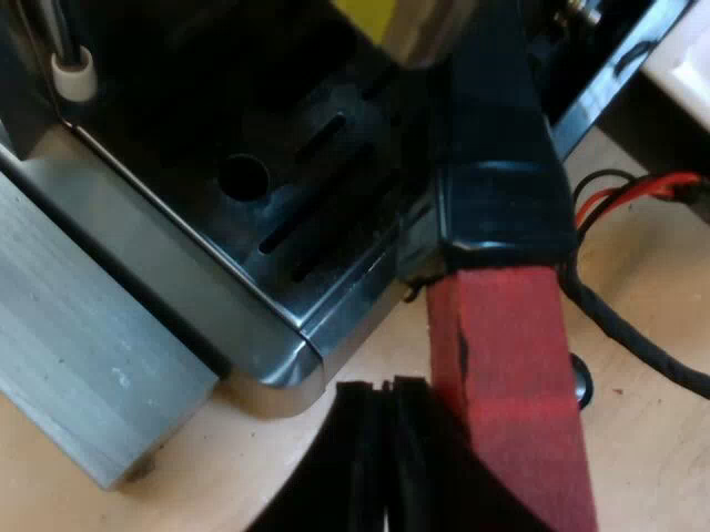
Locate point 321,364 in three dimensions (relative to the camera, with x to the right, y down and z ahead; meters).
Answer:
(-0.016, 0.030, 0.249)

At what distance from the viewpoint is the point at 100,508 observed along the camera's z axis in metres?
0.26

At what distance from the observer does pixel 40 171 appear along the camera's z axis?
9.36 inches

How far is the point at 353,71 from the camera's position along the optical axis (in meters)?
0.28

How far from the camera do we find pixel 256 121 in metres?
0.26

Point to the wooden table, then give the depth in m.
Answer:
[643,444], 0.330 m

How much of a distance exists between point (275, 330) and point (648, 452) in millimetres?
203

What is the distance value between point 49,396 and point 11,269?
45mm

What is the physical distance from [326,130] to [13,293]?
0.13 metres

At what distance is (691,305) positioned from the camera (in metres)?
0.36

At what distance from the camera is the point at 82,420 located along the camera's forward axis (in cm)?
22.1

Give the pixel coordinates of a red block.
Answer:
(505, 366)

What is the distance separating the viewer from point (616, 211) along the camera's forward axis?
0.37 meters

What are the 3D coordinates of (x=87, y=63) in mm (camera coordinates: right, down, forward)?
(-86, -68, 211)

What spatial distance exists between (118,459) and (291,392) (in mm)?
62

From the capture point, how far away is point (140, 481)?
0.874ft

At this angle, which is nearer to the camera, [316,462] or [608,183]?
[316,462]

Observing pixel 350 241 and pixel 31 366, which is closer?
pixel 31 366

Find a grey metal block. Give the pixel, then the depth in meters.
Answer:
[89,354], 0.227 meters

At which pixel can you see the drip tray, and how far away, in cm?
[277,188], 25.5 cm
